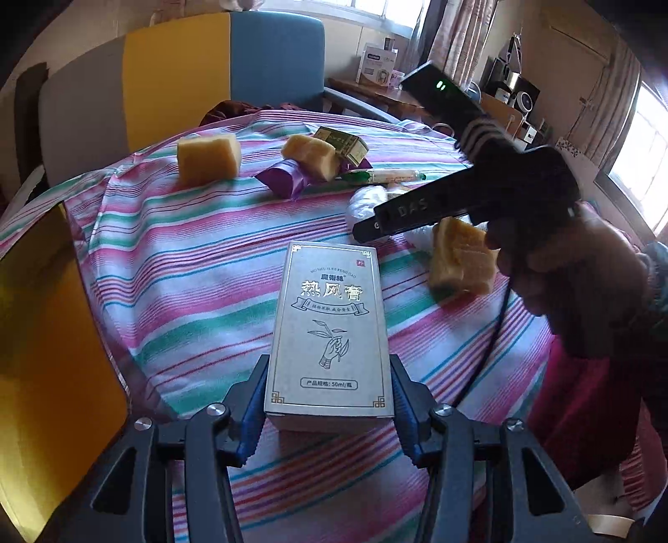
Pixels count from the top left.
Could you estimate how far the silver carton at (330, 318) is from the camera? (Unit: metres) A rough figure will do. Just the number. 0.11
Find a striped tablecloth. Give the pixel, then the depth in metres. (188, 293), 0.17 meters
